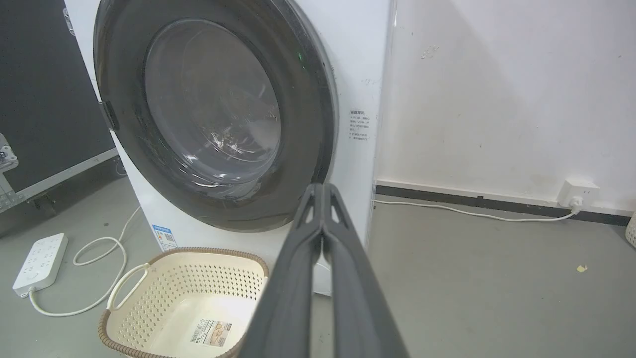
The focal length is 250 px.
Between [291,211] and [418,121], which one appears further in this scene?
[418,121]

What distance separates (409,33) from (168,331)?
104.5cm

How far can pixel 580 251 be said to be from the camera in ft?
2.368

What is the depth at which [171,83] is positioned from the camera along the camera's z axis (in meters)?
0.481

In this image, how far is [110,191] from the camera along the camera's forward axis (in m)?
1.141

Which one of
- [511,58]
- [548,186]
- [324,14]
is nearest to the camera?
[324,14]

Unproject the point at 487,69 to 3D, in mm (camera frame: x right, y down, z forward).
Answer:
(520, -330, 721)

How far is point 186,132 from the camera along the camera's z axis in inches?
21.49

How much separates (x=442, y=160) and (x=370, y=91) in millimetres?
668

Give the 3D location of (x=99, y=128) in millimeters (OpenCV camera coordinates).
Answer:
(-985, -226, 1065)

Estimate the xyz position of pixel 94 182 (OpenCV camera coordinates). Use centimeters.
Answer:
(-116.0, 2.6, 122.3)

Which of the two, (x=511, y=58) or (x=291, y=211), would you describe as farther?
(x=511, y=58)

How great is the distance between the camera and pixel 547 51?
2.156 ft

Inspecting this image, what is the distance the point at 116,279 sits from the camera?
2.247 ft

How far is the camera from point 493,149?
821mm

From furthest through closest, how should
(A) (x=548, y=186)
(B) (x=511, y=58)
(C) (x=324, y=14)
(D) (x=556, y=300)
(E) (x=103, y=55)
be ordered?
(A) (x=548, y=186), (B) (x=511, y=58), (D) (x=556, y=300), (E) (x=103, y=55), (C) (x=324, y=14)

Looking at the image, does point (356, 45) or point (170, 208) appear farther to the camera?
point (170, 208)

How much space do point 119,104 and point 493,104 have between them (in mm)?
1005

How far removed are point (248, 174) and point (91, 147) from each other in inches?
40.44

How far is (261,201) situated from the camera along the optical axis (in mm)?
457

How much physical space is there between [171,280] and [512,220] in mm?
1114

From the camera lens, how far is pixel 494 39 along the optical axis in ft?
2.231

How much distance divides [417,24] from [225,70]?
61.2 centimetres
